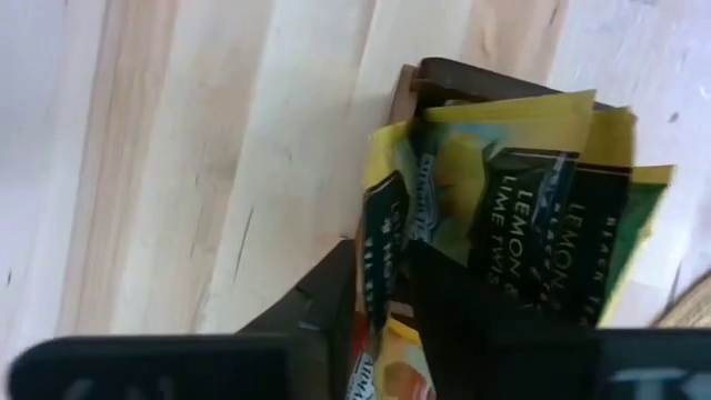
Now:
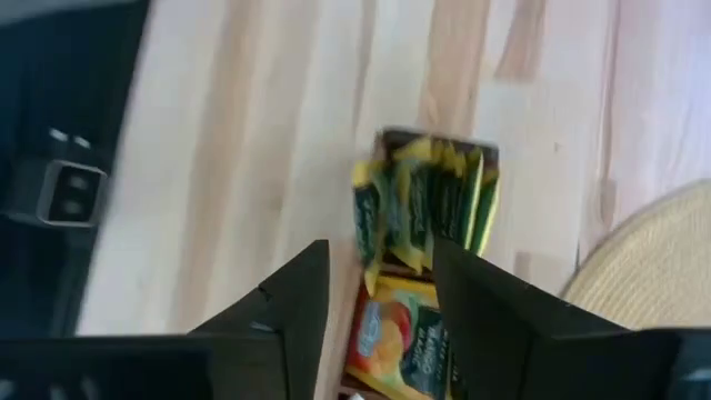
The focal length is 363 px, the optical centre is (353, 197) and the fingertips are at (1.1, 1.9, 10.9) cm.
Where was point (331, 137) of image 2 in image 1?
[320, 65]
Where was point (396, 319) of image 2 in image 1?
[403, 392]
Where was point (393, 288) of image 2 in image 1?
[406, 341]
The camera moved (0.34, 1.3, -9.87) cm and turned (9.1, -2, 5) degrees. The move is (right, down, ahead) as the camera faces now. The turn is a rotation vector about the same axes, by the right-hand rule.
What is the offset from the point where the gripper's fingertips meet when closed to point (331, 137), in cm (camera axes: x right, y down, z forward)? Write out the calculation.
Match in image 1: (320, 65)
Lens distortion: small
Corrected for the turn = (320, 65) rotated by (-9.1, 2, -5) degrees = (325, 130)
Parallax in y = 130 - 137 = -7 px, too small to triangulate
Depth ~ 27.7 cm
Right of the camera = (x - centre x) * depth / focal length = (331 - 353) * 27.7 / 363 = -1.7 cm
Down from the camera = (y - centre y) * depth / focal length = (137 - 197) * 27.7 / 363 = -4.6 cm
Offset = (right, down, depth) - fingertips = (-1.7, -4.6, 27.7) - (1.1, 1.9, 10.9) = (-2.8, -6.5, 16.8) cm
Between the fingers? no
